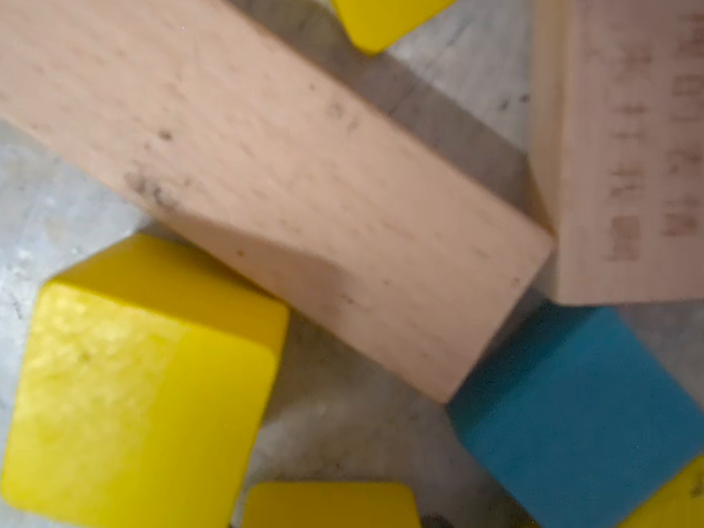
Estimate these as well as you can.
Operator: open gripper how much for the blue cube at pixel [576, 421], in cm? Roughly is fine. Digits only.
Robot: 3
Operator: what depth is the blue cube at pixel [576, 421] at
(in cm) Roughly is fine. Digits only.
Robot: 8
Operator: how far away is the small yellow block at pixel [151, 358] from the camera in this shot
(in cm) Roughly is fine. Digits only.
Robot: 6
